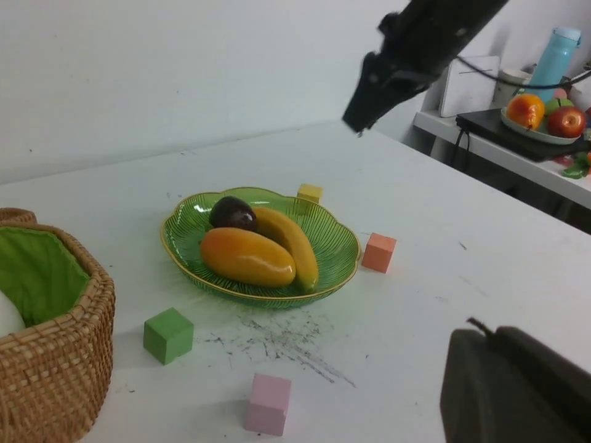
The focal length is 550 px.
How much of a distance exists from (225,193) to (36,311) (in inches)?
13.38

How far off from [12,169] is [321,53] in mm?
618

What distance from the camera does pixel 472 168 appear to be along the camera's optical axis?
1.404m

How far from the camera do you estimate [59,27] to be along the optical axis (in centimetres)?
74.5

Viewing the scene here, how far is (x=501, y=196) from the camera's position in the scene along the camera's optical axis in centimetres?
107.0

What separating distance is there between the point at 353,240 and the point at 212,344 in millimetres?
244

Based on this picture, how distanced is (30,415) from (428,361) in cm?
41.6

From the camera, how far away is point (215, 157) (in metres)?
0.999

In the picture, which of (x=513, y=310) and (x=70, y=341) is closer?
(x=70, y=341)

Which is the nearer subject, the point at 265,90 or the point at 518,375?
the point at 518,375

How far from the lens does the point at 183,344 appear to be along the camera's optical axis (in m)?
0.554

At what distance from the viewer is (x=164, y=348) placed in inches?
21.03

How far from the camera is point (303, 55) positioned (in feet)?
3.556

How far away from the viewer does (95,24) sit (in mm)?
776

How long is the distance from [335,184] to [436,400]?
0.485m

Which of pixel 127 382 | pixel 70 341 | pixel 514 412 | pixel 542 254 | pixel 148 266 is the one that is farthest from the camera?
pixel 542 254

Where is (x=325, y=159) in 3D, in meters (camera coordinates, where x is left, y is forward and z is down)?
(-0.059, 1.082, -0.121)

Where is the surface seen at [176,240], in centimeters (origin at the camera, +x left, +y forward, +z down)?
(15.1, 70.1, 2.4)

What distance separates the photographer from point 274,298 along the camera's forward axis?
1.987ft

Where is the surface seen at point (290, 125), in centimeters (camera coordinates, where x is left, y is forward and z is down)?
(1.0, 117.0, -20.2)

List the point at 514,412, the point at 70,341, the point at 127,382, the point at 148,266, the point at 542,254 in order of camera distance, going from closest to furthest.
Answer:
the point at 514,412, the point at 70,341, the point at 127,382, the point at 148,266, the point at 542,254

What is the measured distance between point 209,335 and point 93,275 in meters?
0.188

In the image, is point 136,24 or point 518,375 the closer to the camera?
point 518,375
